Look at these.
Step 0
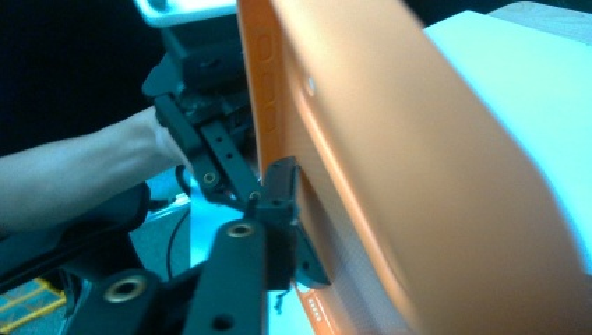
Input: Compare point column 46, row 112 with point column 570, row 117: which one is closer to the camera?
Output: point column 570, row 117
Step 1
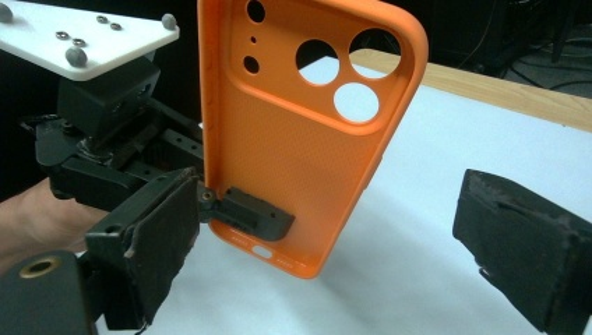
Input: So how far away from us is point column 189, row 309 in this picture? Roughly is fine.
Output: 27 cm
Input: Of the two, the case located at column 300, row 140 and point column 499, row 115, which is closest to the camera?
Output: the case located at column 300, row 140
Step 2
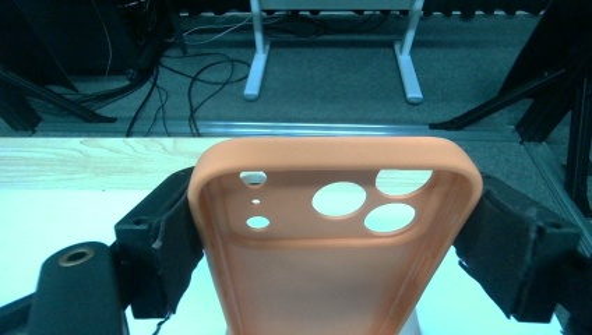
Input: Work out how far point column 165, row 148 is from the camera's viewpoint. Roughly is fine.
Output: 38 cm
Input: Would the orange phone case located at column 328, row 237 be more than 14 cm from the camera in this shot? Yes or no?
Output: no
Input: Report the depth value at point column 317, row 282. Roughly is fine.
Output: 10 cm
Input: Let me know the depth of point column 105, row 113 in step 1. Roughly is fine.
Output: 15 cm
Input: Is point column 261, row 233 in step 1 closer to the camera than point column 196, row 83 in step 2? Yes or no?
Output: yes
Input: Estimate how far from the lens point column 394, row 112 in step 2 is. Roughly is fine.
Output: 135 cm
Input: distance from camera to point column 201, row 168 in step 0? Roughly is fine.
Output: 14 cm
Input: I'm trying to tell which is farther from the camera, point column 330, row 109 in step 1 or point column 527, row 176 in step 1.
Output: point column 527, row 176 in step 1
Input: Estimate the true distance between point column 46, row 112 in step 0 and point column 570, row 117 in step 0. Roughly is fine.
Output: 67 cm
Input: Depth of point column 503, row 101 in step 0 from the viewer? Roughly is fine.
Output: 33 cm
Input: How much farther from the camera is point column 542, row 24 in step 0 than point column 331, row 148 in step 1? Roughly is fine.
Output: 31 cm
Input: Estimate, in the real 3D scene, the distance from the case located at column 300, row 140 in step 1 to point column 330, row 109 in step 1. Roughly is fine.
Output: 2 cm
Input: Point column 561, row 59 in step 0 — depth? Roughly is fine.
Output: 34 cm
